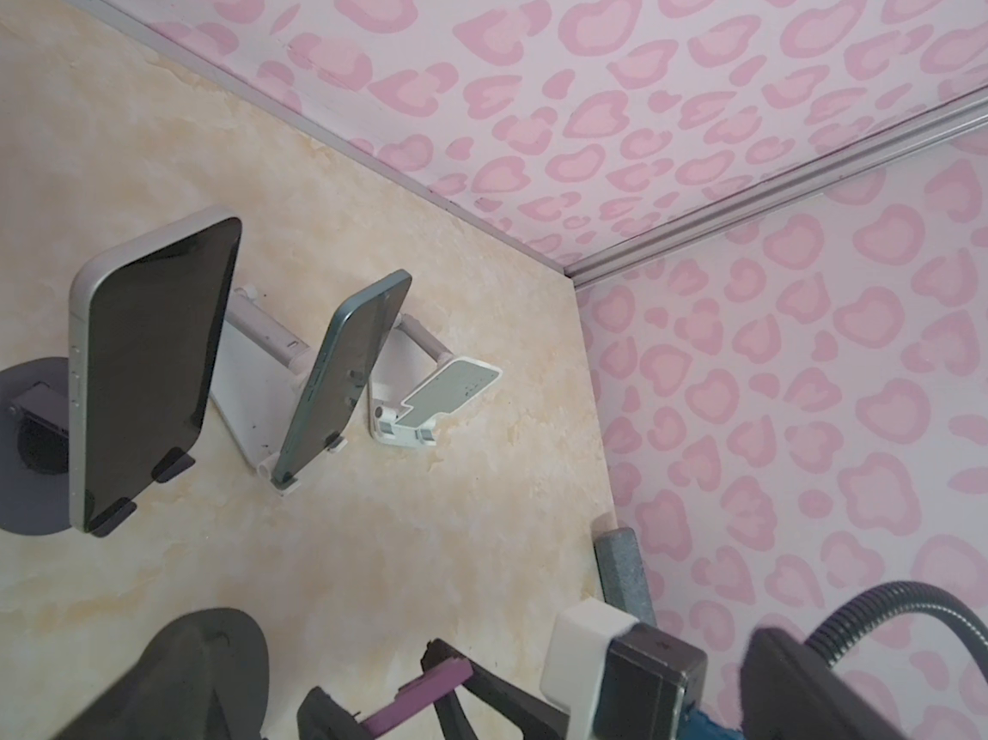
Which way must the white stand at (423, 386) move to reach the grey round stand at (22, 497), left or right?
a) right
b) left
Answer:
b
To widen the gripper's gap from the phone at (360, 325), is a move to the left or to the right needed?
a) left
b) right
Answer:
b
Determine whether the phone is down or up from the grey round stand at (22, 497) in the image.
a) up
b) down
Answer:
a
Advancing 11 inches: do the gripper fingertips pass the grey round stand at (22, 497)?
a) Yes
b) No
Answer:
a
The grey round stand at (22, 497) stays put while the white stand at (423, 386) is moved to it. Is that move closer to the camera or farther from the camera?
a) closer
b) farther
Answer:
a
